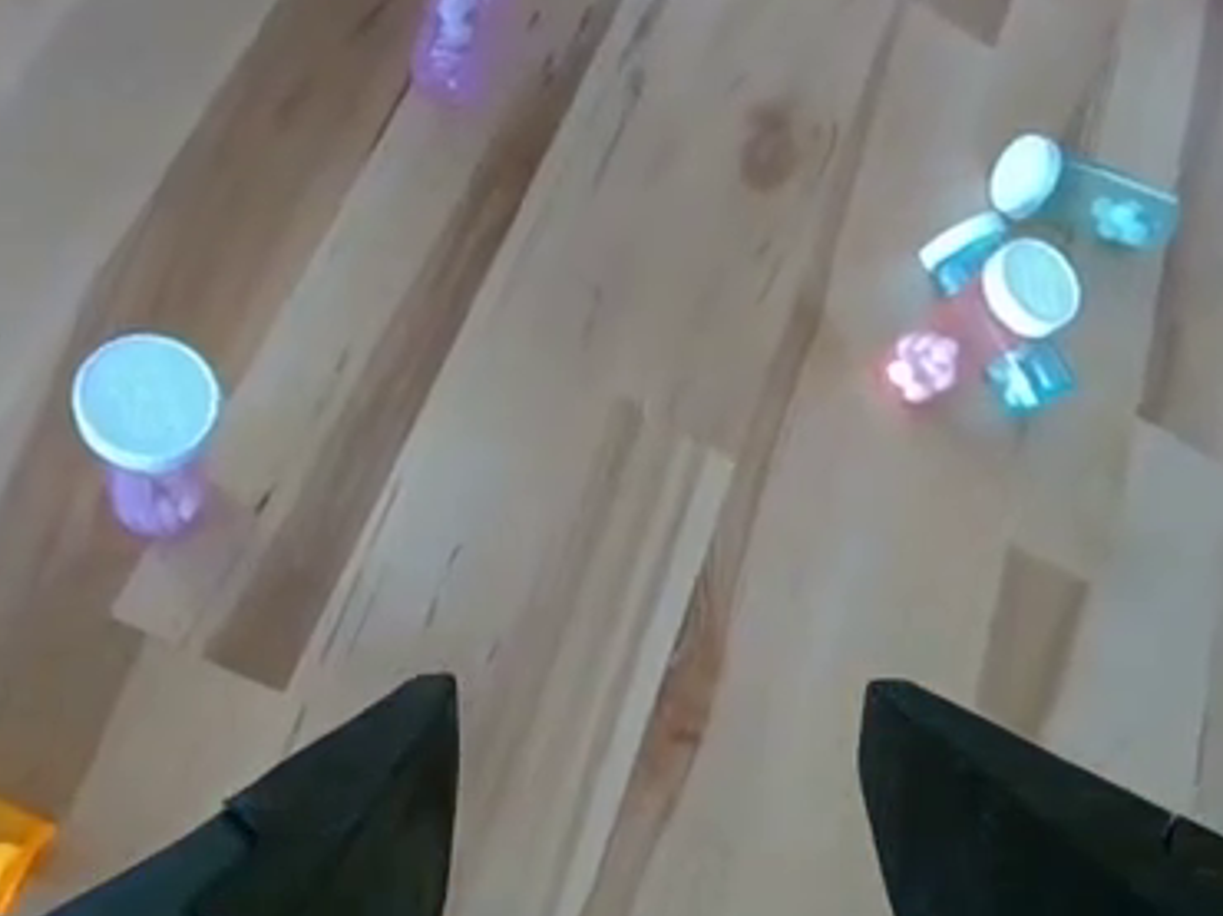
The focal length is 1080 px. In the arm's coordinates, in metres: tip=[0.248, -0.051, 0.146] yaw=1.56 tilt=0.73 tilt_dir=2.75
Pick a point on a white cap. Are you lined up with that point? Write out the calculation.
White cap: at (147, 398)
Going straight down, the gripper lands at: (413, 830)
Error right in the picture: about -0.065 m
Error up in the picture: about 0.074 m
Picture right, in the arm's axes = (cos(yaw), sin(yaw)) = (cos(1.56), sin(1.56)) = (0.011, 1.000)
Picture up, in the arm's axes = (-sin(yaw), cos(yaw)) = (-1.000, 0.011)
Move = error right * picture right + error up * picture up = -0.065 * (0.011, 1.000) + 0.074 * (-1.000, 0.011) = (-0.075, -0.064) m
Goal = tip + move = (0.248, -0.051) + (-0.075, -0.064) = (0.173, -0.115) m
Length of the move = sqrt((-0.075)^2 + (-0.064)^2) = 0.099 m
Lined up (within 0.02 m)? 0.099 >= 0.02, so no
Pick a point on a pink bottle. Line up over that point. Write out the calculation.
Pink bottle: at (454, 21)
Going straight down, the gripper lands at: (413, 830)
Error right in the picture: about -0.001 m
Error up in the picture: about 0.233 m
Picture right, in the arm's axes = (cos(yaw), sin(yaw)) = (cos(1.56), sin(1.56)) = (0.011, 1.000)
Picture up, in the arm's axes = (-sin(yaw), cos(yaw)) = (-1.000, 0.011)
Move = error right * picture right + error up * picture up = -0.001 * (0.011, 1.000) + 0.233 * (-1.000, 0.011) = (-0.233, 0.002) m
Goal = tip + move = (0.248, -0.051) + (-0.233, 0.002) = (0.015, -0.049) m
Length of the move = sqrt((-0.233)^2 + 0.002^2) = 0.233 m
Lined up to begin with (within 0.02 m)? 0.233 >= 0.02, so no
